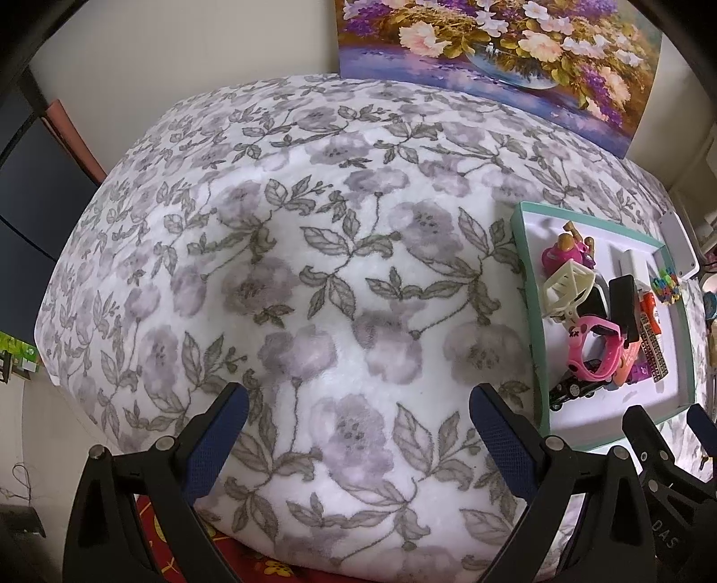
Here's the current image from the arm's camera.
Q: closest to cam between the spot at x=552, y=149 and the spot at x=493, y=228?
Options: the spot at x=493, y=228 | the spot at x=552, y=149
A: the spot at x=493, y=228
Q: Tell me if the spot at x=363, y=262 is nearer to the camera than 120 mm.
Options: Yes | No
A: No
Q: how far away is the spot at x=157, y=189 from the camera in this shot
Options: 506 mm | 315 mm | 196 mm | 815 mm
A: 315 mm
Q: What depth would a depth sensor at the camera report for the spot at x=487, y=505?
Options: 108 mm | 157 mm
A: 157 mm
